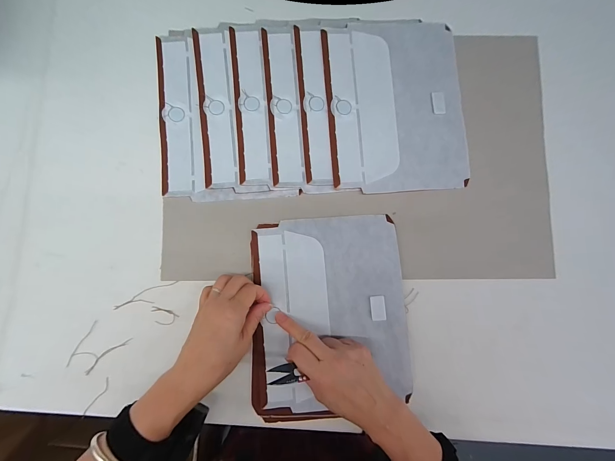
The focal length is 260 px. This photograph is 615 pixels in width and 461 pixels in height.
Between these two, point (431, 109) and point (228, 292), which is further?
point (431, 109)

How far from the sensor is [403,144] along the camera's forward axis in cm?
37.1

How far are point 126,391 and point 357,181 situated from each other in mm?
422

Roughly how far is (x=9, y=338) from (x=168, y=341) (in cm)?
22.0

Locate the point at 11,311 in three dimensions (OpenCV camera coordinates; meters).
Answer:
(-0.411, 0.112, 0.358)

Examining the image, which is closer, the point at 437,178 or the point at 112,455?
the point at 112,455

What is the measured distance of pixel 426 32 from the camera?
398 mm

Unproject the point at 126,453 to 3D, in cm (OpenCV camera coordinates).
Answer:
(-16.4, 20.2, 23.4)

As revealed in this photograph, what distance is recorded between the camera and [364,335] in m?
0.347

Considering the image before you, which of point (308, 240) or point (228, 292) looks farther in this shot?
point (308, 240)

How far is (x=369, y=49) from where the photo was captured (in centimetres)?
38.4

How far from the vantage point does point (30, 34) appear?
1.234 ft

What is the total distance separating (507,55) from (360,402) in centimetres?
60.1

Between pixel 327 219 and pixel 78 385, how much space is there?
0.401 m

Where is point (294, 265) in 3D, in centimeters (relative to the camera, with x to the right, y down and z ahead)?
(-1.8, 4.8, 35.4)

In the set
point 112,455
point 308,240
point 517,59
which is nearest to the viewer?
point 112,455

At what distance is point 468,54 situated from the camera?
51.1 cm

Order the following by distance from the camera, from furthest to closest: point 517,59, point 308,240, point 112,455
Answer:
point 517,59
point 308,240
point 112,455

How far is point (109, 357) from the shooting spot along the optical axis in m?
0.351

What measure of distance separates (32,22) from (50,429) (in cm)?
74.4

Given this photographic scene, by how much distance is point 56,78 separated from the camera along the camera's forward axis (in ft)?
1.229

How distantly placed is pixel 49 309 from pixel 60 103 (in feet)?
0.965

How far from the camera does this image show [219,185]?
14.32 inches
